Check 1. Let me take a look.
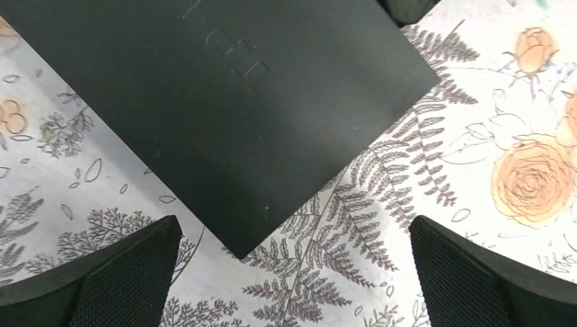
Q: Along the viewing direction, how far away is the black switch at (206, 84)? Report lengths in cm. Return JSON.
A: {"value_cm": 13.9}
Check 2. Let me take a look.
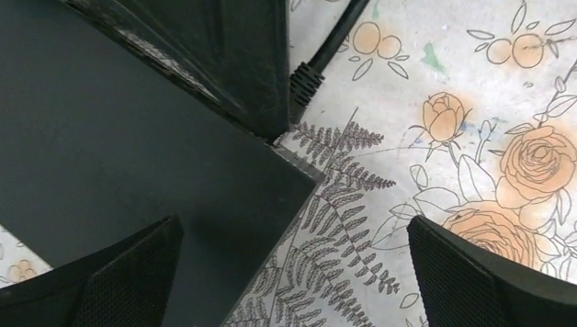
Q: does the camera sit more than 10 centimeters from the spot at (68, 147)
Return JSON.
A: {"value": true}
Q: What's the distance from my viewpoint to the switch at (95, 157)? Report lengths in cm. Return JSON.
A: {"value_cm": 16.6}
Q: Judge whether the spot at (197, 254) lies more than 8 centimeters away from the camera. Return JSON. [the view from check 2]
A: {"value": true}
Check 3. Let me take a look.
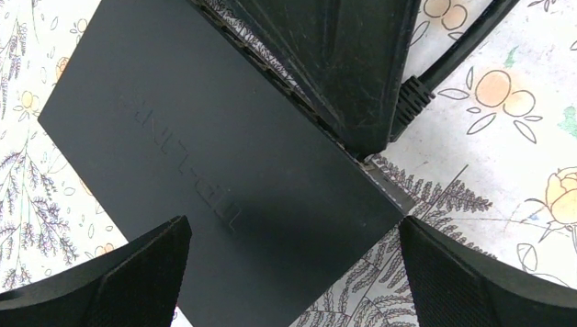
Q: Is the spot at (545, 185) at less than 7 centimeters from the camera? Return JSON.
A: {"value": false}
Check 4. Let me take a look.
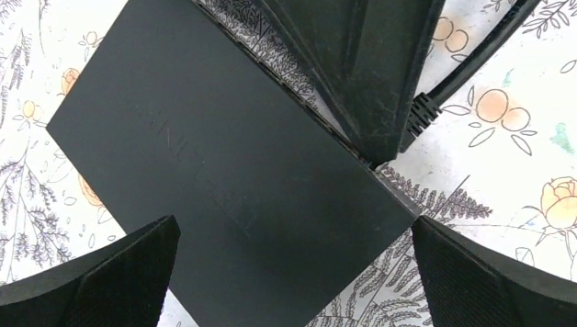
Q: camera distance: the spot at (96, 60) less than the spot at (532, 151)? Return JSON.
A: {"value": false}
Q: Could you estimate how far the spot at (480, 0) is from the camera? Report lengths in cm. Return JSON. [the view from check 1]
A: {"value_cm": 16.3}
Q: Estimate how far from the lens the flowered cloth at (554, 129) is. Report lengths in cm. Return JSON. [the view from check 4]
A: {"value_cm": 14.1}
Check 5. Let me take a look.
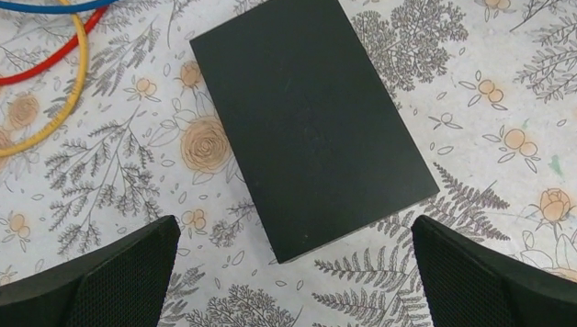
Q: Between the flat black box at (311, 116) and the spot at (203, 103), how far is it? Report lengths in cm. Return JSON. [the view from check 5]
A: {"value_cm": 8.8}
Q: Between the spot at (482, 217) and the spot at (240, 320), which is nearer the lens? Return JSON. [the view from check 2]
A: {"value": "spot at (482, 217)"}
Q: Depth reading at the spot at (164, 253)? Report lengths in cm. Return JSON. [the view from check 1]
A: {"value_cm": 13.3}
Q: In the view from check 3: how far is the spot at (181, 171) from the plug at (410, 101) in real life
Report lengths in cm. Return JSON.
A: {"value_cm": 9.4}
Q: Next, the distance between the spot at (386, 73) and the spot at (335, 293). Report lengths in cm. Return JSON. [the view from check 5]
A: {"value_cm": 14.5}
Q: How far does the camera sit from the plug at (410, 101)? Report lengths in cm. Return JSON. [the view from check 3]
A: {"value_cm": 12.9}
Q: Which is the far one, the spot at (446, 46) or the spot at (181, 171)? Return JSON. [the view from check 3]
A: {"value": "spot at (181, 171)"}
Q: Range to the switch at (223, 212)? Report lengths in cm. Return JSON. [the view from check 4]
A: {"value_cm": 16.5}
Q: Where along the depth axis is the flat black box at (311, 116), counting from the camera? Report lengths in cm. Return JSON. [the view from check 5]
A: {"value_cm": 23.8}
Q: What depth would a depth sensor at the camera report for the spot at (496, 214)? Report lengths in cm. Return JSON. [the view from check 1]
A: {"value_cm": 17.3}
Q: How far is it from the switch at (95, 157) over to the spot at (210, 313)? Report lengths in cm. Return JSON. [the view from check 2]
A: {"value_cm": 8.0}
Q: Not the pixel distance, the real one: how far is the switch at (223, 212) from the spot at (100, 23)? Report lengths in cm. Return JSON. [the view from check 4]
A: {"value_cm": 13.9}
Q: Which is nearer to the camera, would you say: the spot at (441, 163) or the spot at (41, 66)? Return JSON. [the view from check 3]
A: {"value": "spot at (441, 163)"}
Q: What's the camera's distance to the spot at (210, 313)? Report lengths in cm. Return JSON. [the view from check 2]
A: {"value_cm": 15.6}
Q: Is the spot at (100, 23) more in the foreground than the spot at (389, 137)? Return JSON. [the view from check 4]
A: {"value": false}
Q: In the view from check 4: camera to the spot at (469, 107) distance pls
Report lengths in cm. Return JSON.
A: {"value_cm": 15.2}
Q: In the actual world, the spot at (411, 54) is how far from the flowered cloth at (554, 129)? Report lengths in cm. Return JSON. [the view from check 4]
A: {"value_cm": 6.6}
